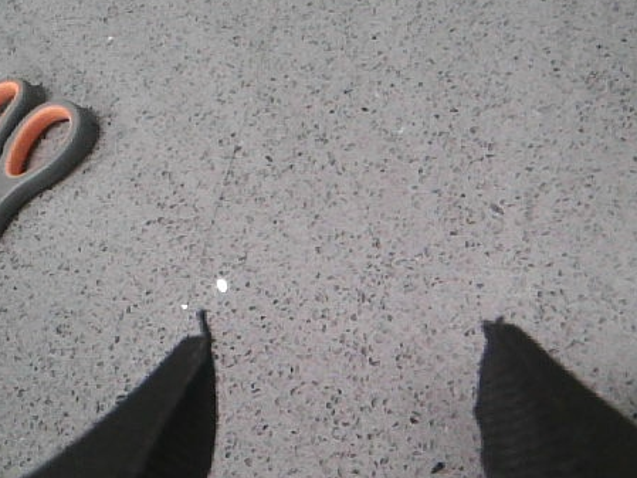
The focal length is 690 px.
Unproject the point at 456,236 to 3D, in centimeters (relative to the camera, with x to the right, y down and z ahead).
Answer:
(5.5, -0.1, 27.8)

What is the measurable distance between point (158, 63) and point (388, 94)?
0.13 meters

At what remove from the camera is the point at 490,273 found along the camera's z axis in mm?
267

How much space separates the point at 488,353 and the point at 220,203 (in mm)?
223

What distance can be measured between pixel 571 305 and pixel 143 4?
28.3cm

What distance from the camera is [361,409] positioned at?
0.26m

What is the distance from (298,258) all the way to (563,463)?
0.22 m

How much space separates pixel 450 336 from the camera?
0.856 feet

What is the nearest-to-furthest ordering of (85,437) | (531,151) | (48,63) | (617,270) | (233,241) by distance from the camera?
(85,437), (617,270), (531,151), (233,241), (48,63)

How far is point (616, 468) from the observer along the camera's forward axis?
7.3 centimetres

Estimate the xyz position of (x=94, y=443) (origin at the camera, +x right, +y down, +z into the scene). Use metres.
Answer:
(-0.026, 0.023, 0.084)

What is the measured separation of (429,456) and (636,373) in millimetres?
76

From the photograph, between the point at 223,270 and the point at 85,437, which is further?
the point at 223,270

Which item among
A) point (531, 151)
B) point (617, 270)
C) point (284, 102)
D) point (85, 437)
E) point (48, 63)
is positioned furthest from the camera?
point (48, 63)

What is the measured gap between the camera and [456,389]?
0.25m

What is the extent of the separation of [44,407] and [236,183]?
0.12 m

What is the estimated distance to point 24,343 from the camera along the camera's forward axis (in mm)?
313

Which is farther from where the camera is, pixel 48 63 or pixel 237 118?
pixel 48 63

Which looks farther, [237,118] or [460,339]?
[237,118]

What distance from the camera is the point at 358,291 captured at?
0.28 m

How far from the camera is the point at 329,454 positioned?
256mm

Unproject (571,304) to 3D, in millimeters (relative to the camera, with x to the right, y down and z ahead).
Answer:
(92, 24, 253)

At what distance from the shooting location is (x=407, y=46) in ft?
1.07
